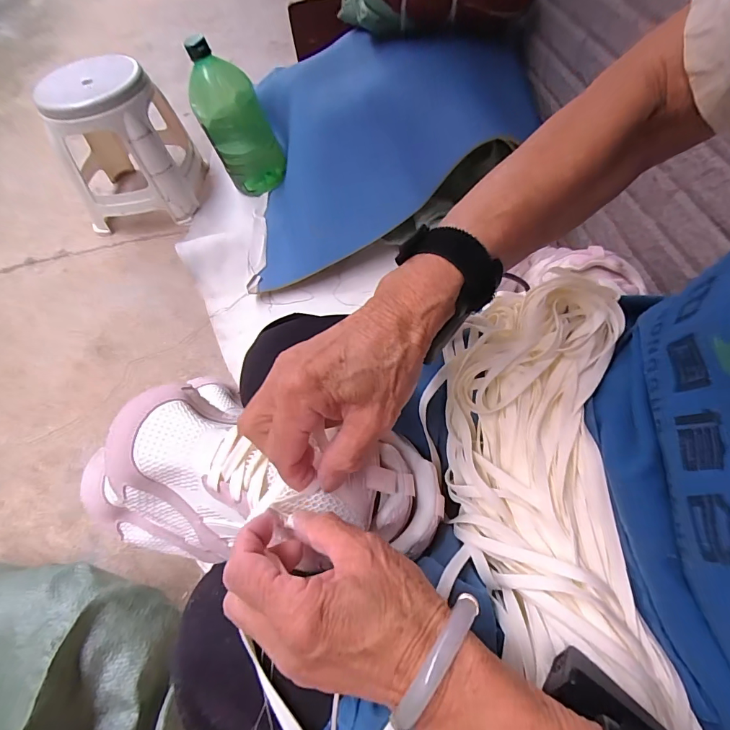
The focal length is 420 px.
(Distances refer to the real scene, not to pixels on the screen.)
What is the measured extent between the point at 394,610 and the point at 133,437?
20.4 centimetres

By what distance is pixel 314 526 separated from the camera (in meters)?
0.228

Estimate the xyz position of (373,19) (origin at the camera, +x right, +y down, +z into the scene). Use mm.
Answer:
(19, -793, 954)

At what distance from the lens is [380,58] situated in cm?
97.1

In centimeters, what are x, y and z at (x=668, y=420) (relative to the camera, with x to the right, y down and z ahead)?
(16.3, 3.0, 22.3)

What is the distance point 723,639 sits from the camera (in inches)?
7.66

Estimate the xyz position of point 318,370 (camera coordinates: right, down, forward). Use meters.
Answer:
(-0.024, 0.003, 0.214)

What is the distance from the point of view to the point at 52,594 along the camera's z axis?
0.502m

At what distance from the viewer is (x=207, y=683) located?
0.823 ft

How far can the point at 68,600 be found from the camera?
0.494 meters

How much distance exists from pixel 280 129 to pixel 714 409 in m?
1.294

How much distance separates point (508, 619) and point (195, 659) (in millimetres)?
194

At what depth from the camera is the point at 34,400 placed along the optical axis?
2.983ft

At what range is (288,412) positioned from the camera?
0.704 ft

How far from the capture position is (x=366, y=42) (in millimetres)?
1007

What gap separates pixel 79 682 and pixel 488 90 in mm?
1353

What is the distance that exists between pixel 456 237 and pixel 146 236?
3.806 feet

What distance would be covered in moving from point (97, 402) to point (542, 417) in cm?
89.9

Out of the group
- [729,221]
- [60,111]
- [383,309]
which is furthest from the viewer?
[60,111]

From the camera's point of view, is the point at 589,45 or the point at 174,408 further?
the point at 589,45

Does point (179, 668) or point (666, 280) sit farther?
point (666, 280)

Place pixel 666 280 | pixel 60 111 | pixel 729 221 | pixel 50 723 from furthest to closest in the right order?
pixel 60 111
pixel 666 280
pixel 729 221
pixel 50 723

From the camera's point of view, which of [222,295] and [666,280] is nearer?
[666,280]
